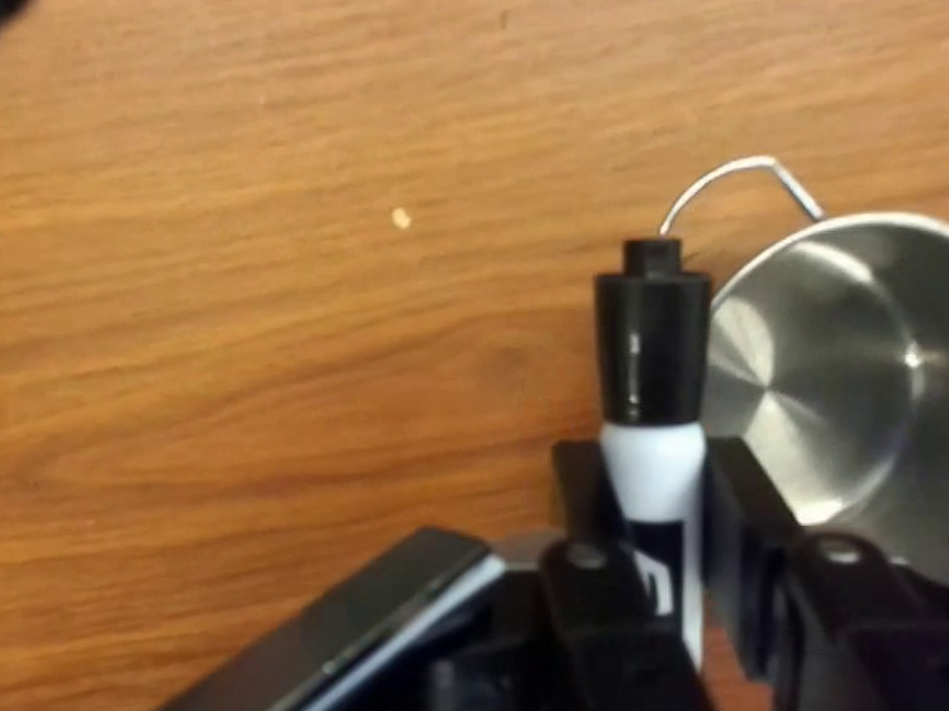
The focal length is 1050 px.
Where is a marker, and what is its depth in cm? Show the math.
Pixel: (657, 294)
Endpoints: (603, 451), (706, 451)
Apparent size = 706 - 603 = 103 px
Actual size ≈ 1.6 cm
Depth = focal length * actual size / apparent size = 1050 * 1.6 / 103 = 16.3 cm
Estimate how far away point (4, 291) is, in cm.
27.6
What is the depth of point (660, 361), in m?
0.155
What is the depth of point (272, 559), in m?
0.294
